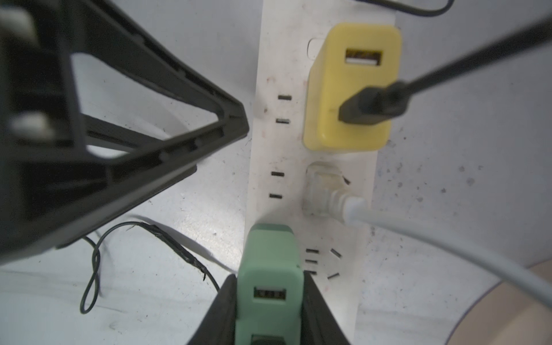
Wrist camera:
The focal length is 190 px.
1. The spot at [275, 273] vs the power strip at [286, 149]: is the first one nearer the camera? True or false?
true
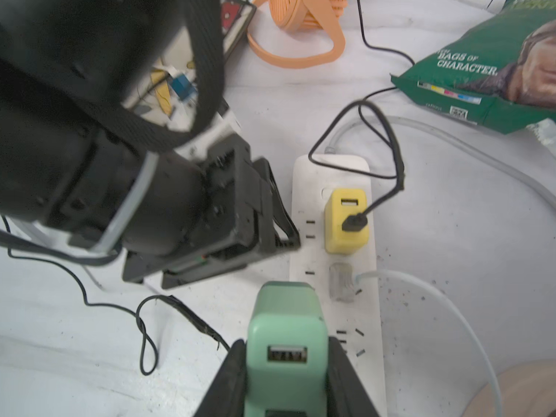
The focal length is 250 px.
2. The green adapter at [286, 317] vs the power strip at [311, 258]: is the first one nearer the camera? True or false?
true
